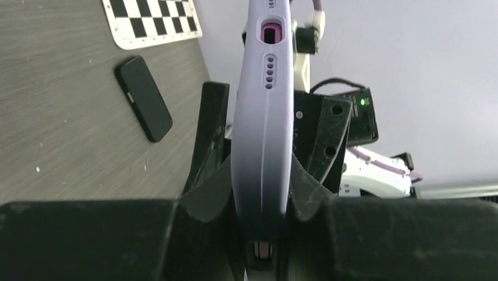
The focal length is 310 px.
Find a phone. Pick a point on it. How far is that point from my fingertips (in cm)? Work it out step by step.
Where the fingertips would meet: at (258, 147), depth: about 14.9 cm
Phone: at (133, 76), depth: about 52.8 cm
Ahead = object depth - fingertip depth = 52.8 - 14.9 = 37.9 cm
Right of the fingertips: about -22.3 cm
Down from the fingertips: about -7.5 cm
Straight-line distance = sqrt(ahead^2 + right^2 + down^2) = sqrt(37.9^2 + (-22.3)^2 + (-7.5)^2) = 44.6 cm
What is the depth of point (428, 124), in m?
0.807
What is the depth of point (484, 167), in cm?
81.7
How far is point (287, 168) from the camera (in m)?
0.069
